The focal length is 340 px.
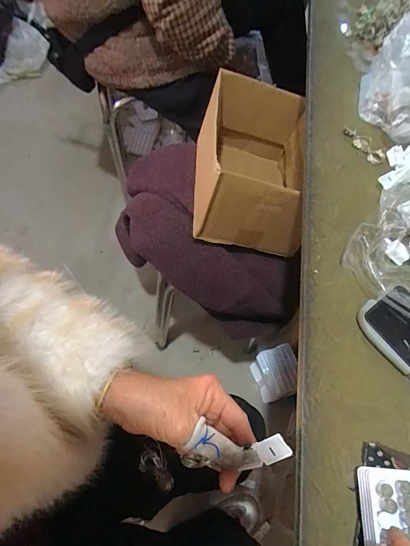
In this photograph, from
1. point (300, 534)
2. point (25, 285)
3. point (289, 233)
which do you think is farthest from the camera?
point (289, 233)

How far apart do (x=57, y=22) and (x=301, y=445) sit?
93.1 cm

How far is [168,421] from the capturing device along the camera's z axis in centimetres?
26.3

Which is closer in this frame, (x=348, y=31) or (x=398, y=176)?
(x=398, y=176)

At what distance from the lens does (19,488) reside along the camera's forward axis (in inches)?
9.15

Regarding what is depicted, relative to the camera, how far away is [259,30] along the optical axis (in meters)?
1.185

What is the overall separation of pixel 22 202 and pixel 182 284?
1.047 meters

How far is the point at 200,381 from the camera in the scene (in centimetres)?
29.0

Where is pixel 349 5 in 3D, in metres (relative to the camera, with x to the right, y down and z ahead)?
(0.273, -0.486, 0.697)

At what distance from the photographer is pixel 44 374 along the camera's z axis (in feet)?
0.887

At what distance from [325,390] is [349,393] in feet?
0.087

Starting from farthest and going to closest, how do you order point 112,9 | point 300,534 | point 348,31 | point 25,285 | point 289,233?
1. point 112,9
2. point 348,31
3. point 289,233
4. point 25,285
5. point 300,534

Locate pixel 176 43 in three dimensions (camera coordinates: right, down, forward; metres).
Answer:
(-0.053, -0.432, 0.729)

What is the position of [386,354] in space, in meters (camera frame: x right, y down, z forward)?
(0.199, 0.095, 0.351)

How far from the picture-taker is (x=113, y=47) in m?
0.770

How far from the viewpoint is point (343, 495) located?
28.1 cm

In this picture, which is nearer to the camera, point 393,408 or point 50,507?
point 50,507

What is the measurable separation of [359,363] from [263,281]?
30.3 centimetres

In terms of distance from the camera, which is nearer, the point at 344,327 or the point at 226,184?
the point at 344,327

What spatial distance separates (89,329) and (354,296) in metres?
0.291

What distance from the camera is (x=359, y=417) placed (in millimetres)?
318

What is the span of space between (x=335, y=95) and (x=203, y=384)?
0.513 m

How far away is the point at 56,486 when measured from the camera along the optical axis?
0.868 ft
